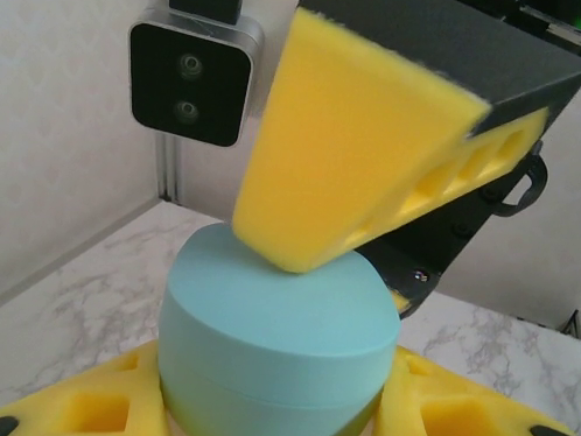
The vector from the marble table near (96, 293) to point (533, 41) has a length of 0.620 metres.
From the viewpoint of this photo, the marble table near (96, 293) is 0.603 metres away.
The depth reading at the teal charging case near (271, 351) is 0.058 metres.
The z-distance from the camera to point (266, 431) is 0.060 metres.
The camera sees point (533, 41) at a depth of 0.083 metres.
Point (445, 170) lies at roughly 0.074 metres from the camera.
